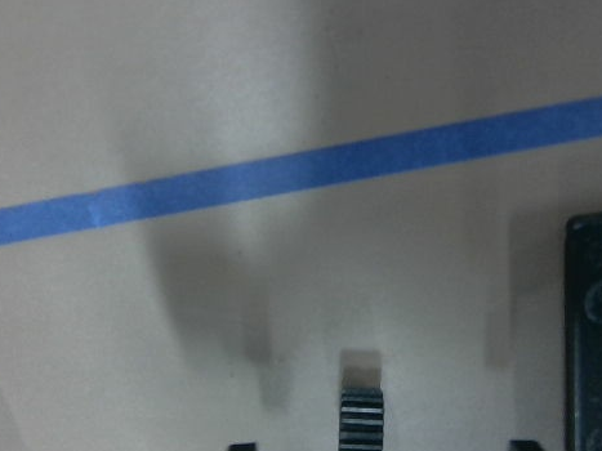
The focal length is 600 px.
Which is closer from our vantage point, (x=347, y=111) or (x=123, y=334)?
(x=347, y=111)

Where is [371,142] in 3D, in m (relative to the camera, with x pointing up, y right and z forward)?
(0.021, 0.018, 0.151)

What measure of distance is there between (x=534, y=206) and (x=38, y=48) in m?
0.129

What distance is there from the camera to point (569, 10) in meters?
0.138

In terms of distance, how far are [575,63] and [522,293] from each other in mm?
61

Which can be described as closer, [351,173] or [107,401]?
[351,173]

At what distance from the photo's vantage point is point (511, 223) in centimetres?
15.5

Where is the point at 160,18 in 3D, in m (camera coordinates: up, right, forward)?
(0.049, -0.033, 0.145)

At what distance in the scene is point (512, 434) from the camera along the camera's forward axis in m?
0.176

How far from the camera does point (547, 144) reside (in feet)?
0.485

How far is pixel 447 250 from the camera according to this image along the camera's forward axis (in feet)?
0.520

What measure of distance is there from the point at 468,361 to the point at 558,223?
4.7 centimetres

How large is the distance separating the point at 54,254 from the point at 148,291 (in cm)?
2.7

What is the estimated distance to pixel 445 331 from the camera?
166 millimetres

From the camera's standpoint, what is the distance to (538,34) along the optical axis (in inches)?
5.51

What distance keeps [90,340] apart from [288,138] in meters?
0.083

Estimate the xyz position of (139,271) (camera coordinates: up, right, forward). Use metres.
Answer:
(-0.013, -0.044, 0.167)

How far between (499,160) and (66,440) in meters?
0.153

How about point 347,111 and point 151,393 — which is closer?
point 347,111

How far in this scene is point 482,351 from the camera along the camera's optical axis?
16.7 centimetres

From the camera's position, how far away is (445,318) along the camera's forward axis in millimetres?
165
